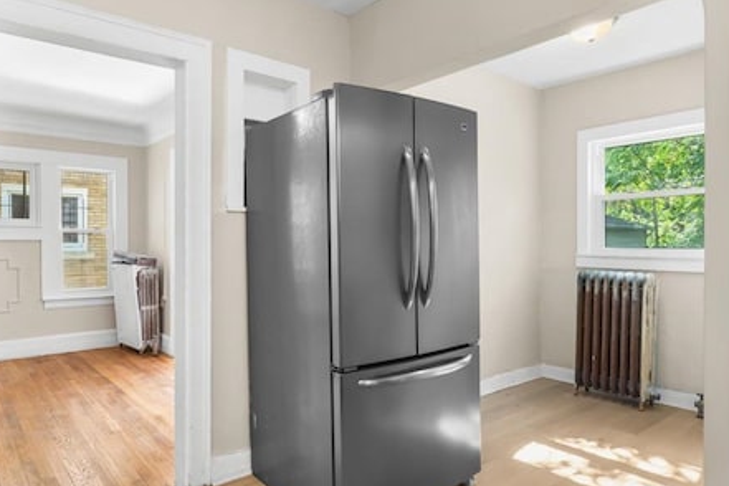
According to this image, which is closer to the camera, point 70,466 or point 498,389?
point 70,466

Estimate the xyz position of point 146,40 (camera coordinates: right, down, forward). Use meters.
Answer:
(-1.01, -0.94, 2.22)

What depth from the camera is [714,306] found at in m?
1.75

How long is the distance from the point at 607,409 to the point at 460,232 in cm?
226

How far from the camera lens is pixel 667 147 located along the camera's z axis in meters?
4.05

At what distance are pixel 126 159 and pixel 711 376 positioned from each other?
579 cm

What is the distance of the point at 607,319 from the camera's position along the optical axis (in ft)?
13.1

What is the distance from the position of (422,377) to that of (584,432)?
1.68 m

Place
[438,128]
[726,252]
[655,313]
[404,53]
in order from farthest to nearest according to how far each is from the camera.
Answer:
[655,313] → [404,53] → [438,128] → [726,252]

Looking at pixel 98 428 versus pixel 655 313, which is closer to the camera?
pixel 98 428

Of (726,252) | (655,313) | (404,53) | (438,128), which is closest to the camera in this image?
(726,252)

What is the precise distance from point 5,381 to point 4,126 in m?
2.63

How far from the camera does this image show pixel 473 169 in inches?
97.0

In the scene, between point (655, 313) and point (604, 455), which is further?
point (655, 313)

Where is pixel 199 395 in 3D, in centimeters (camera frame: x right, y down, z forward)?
(-82, 75, 239)

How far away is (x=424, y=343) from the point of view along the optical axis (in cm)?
222

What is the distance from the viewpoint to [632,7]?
78.6 inches

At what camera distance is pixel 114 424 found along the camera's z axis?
3210mm

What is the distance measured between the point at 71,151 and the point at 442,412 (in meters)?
5.03

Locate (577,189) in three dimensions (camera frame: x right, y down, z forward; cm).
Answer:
(178, -45, 438)

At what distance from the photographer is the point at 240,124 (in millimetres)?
2569

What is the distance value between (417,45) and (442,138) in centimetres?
72

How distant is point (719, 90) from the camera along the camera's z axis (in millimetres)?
1729
